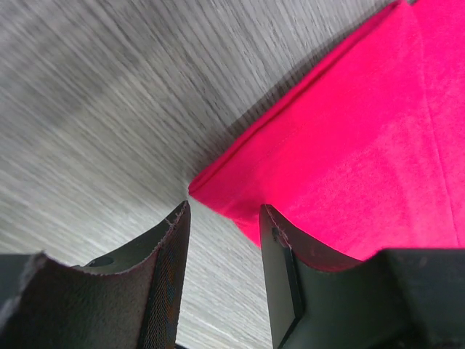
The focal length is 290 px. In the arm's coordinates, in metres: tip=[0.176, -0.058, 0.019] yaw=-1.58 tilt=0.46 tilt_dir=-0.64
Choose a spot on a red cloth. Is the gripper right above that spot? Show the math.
Red cloth: pixel (357, 156)
Where the gripper would land: (222, 201)
Offset right in the image ≈ 0.083 m
Offset up in the image ≈ 0.017 m
Image right, in the arm's axes = (cos(yaw), sin(yaw)) = (cos(-1.58), sin(-1.58)) = (-0.009, -1.000)
Image up, in the arm's axes = (-sin(yaw), cos(yaw)) = (1.000, -0.009)
Move = offset right * image right + offset up * image up = 0.083 * (-0.009, -1.000) + 0.017 * (1.000, -0.009) = (0.016, -0.083) m
Goal = tip + move = (0.176, -0.058) + (0.016, -0.083) = (0.192, -0.141) m
Length of the move = sqrt(0.016^2 + (-0.083)^2) = 0.085 m
Lined up (within 0.02 m)? 0.085 >= 0.02, so no
